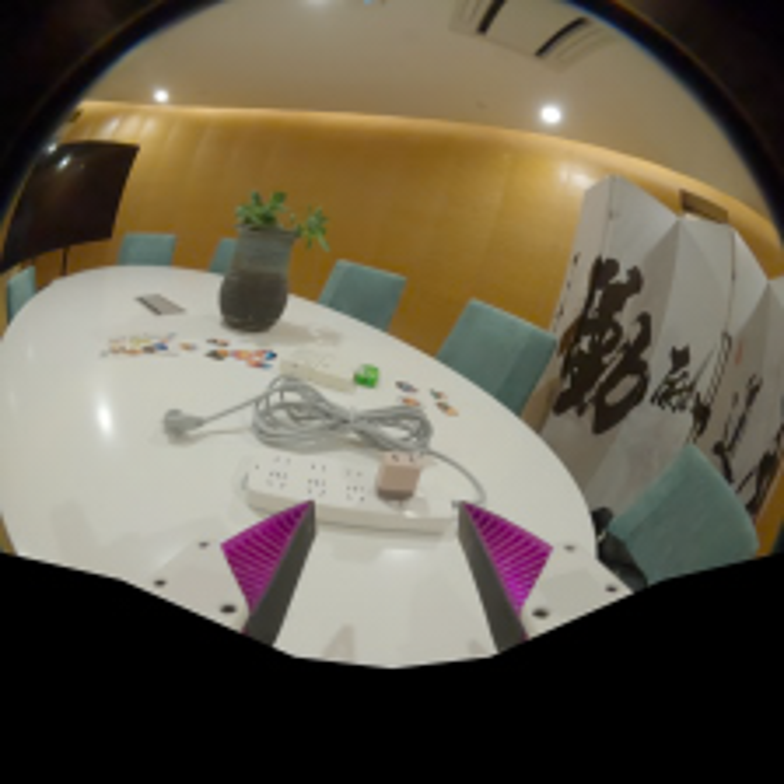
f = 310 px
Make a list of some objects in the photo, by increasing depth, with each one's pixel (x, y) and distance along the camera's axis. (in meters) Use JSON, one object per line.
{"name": "beige plug adapter", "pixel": [400, 470], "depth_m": 0.308}
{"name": "white power strip", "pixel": [337, 484], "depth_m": 0.319}
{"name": "white power strip", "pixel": [309, 365], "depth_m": 0.599}
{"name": "green plant", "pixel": [253, 215], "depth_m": 0.603}
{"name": "small green object", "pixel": [365, 372], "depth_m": 0.669}
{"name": "dark vase", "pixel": [253, 288], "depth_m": 0.686}
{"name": "teal chair", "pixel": [505, 355], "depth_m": 1.174}
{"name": "teal chair", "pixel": [369, 295], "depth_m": 1.629}
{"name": "teal chair", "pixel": [222, 257], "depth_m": 1.696}

